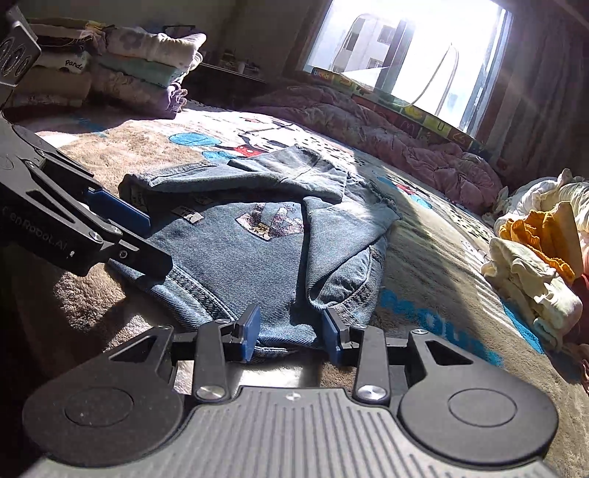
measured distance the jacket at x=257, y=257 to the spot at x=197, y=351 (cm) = 12.7
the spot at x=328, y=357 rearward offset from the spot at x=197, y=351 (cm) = 7.6
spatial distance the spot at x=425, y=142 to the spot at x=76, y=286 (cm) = 189.1
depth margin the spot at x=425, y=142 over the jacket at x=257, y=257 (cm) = 135.2
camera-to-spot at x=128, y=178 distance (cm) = 20.0
